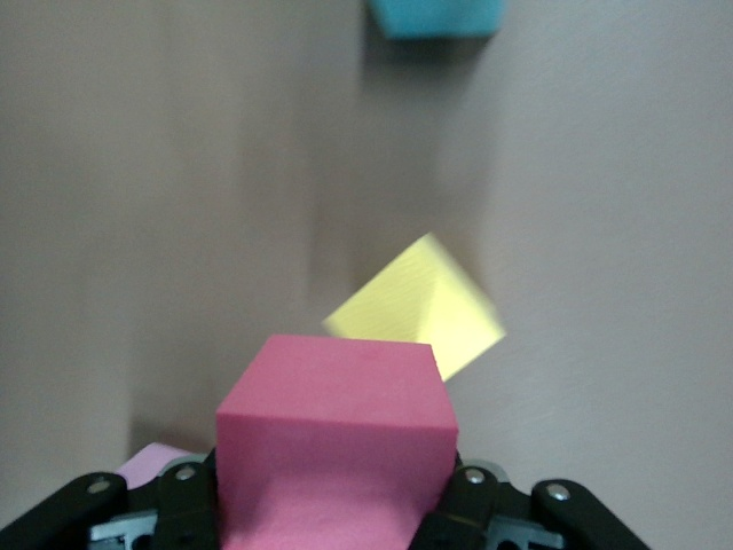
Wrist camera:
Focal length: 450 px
Camera-to-point [432, 468] range? Roughly is fine. I'd estimate 110 millimeters.
Find the depth of the red block at pixel [337, 440]. Roughly is fine. Roughly 109 millimeters from the viewpoint.
Find the depth of point [44, 212]. Roughly is fine. I'd estimate 315 millimeters.
Point [383, 206] — depth? Roughly is fine. Roughly 268 millimeters.
What's the depth to point [265, 499]? Roughly is fine. Roughly 113 millimeters.
Guess how far point [314, 287] is from the lens. Roughly is fine. It's 284 millimeters away.
Estimate the true distance between point [383, 206] and the red block at pixel [337, 440]. Roughly is fine. 180 millimeters or so.
Could you estimate how far point [478, 358] is from the camera? Roughly is fine. Depth: 270 millimeters.
